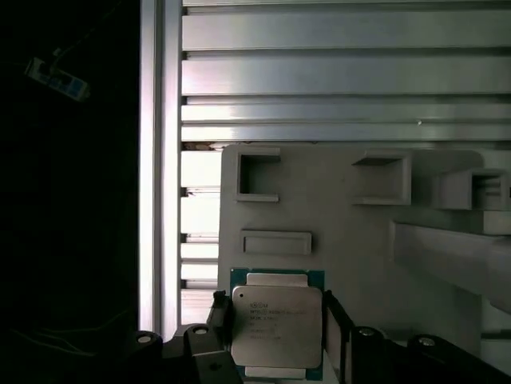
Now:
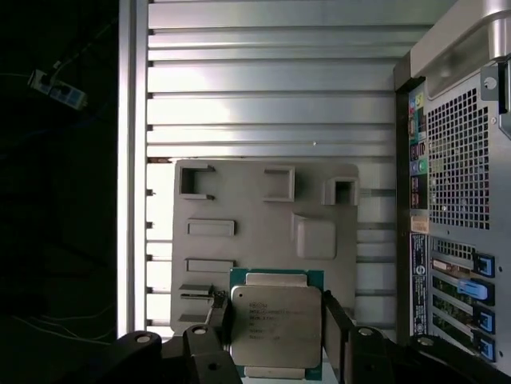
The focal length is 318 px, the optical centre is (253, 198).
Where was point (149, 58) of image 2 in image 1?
[185, 2]
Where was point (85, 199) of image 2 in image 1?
[88, 200]
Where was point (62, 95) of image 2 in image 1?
[63, 85]
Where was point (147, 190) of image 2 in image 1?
[181, 189]
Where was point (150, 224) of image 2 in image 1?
[185, 236]
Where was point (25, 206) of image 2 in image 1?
[22, 208]
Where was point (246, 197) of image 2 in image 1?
[325, 198]
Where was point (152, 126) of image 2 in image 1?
[188, 99]
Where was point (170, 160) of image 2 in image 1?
[213, 146]
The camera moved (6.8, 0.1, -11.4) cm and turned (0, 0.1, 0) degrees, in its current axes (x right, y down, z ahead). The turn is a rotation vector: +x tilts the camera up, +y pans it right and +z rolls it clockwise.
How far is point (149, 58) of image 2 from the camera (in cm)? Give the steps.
Match in image 1: (185, 2)
Lens distortion: small
Without the rotation = (185, 2) rotated by (0, -0.1, 0) degrees = (184, 2)
Parallax in y = 2 - 58 = -56 px
Pixels from centre = 2 - 198 = -196 px
Depth = (focal length * move down - pixels from centre * move ahead) / parallax = (318 * 0.1 - (-196) * (-11.4)) / (-56) = (31.8 - 2234.4) / (-56) = -2202.6 / (-56) = 39.3 cm
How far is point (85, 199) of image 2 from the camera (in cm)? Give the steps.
Match in image 1: (88, 200)
Lens distortion: small
Without the rotation = (88, 200) rotated by (0, -0.1, 0) degrees = (87, 200)
Parallax in x = 87 - 85 = 2 px, too small to triangulate
Depth by eye: about 121.3 cm
